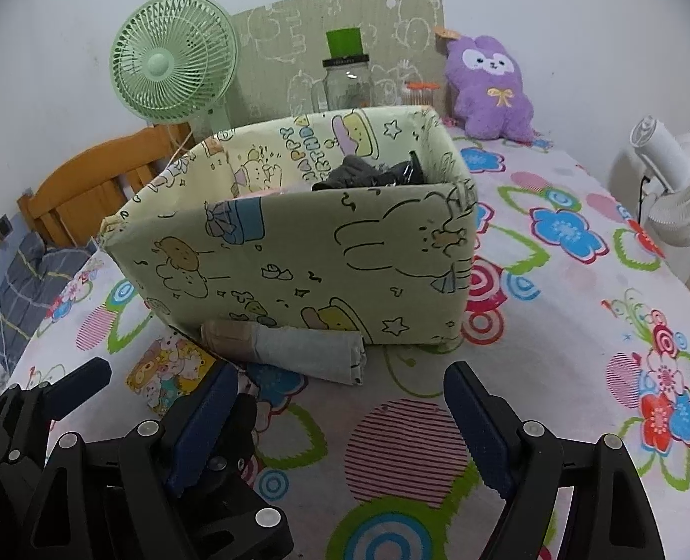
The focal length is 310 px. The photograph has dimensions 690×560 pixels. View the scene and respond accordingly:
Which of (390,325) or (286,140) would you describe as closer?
(390,325)

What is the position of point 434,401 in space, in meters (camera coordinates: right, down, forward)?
(0.046, 0.062, 0.145)

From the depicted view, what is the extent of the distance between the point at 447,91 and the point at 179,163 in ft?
1.706

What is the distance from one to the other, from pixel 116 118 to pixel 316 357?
2.700ft

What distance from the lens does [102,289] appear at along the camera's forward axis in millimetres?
271

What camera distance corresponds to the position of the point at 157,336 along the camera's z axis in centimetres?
20.6

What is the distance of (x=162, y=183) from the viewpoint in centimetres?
18.3

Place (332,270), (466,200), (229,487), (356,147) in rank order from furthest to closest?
(356,147) → (332,270) → (466,200) → (229,487)

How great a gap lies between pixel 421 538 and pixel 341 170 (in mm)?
235

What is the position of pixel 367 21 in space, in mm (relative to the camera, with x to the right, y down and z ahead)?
(44, -476, 416)

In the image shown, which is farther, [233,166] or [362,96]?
[362,96]

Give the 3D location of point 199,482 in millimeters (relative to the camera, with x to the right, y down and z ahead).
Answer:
(-42, 59, 68)

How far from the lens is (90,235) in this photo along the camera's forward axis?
78.0 cm

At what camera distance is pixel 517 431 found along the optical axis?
0.226ft

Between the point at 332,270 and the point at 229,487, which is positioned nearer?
the point at 229,487

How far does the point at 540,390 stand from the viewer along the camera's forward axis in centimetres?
13.4

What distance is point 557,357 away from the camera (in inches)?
5.71

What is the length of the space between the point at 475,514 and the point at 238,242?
6.36 inches

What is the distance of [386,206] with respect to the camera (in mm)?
107

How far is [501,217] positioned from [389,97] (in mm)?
405

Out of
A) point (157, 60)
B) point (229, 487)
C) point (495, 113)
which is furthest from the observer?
point (495, 113)

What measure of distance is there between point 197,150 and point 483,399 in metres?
0.261

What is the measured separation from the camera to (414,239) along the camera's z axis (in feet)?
0.381
